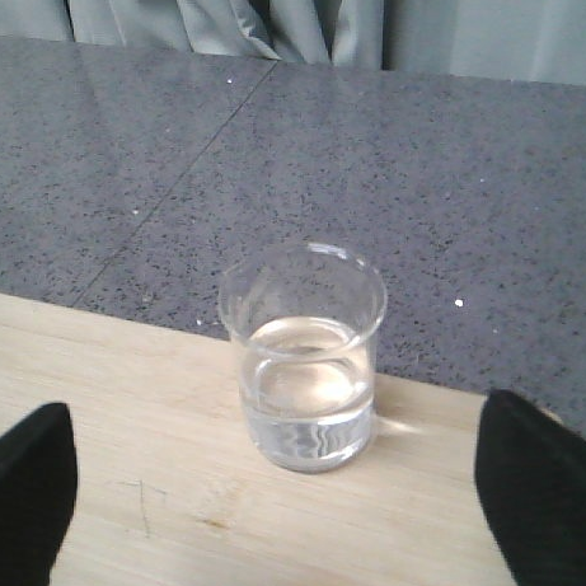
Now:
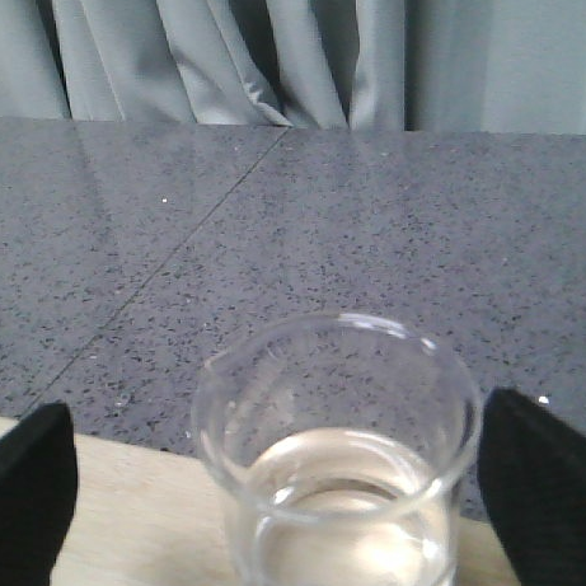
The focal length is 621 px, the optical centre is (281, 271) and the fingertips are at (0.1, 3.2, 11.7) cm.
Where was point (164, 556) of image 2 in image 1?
[190, 395]
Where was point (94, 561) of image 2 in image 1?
[145, 398]
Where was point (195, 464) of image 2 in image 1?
[208, 340]
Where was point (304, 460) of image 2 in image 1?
[285, 335]
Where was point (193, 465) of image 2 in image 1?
[207, 340]
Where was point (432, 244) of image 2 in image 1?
[392, 179]
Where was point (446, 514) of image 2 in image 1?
[365, 360]
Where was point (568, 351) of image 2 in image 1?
[483, 268]
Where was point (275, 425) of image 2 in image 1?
[263, 317]
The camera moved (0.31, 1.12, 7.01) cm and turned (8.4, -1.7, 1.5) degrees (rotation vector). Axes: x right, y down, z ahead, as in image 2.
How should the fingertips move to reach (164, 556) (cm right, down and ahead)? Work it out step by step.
Match in image 1: (190, 395)
Lens distortion: small
With the camera's turn undone = (190, 395) rotated by (-8.4, 1.7, -1.5) degrees = (210, 495)
Shift in y = 495 - 556 = -61 px
Pixels from centre = 495 - 271 = 224 px
Depth = (focal length × move down - pixels from centre × move ahead) / shift = (621 × 1.12 - 224 × 7.01) / (-61) = (695.52 - 1570.24) / (-61) = -874.72 / (-61) = 14.3 cm
Right of the camera = (x - centre x) × depth / focal length = (164 - 281) × 14.3 / 621 = -2.7 cm
Down from the camera = (y - centre y) × depth / focal length = (556 - 271) × 14.3 / 621 = 6.6 cm
From the fingertips = (right, down, depth) - fingertips = (-2.7, 6.6, 14.3) - (0.1, 3.2, 11.7) = (-2.8, 3.4, 2.6) cm
Between the fingers? no
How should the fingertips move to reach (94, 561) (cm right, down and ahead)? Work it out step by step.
Match in image 1: (145, 398)
Lens distortion: small
With the camera's turn undone = (145, 398) rotated by (-8.4, 1.7, -1.5) degrees = (164, 499)
Shift in x = 164 - 94 = 70 px
Pixels from centre = 164 - 281 = -117 px
Depth = (focal length × move right - pixels from centre × move ahead) / shift = (621 × 0.31 - (-117) × 7.01) / 70 = (192.51 - (-820.17)) / 70 = 1012.68 / 70 = 14.5 cm
Right of the camera = (x - centre x) × depth / focal length = (94 - 281) × 14.5 / 621 = -4.4 cm
Down from the camera = (y - centre y) × depth / focal length = (561 - 271) × 14.5 / 621 = 6.8 cm
From the fingertips = (right, down, depth) - fingertips = (-4.4, 6.8, 14.5) - (0.1, 3.2, 11.7) = (-4.5, 3.6, 2.8) cm
Between the fingers? no
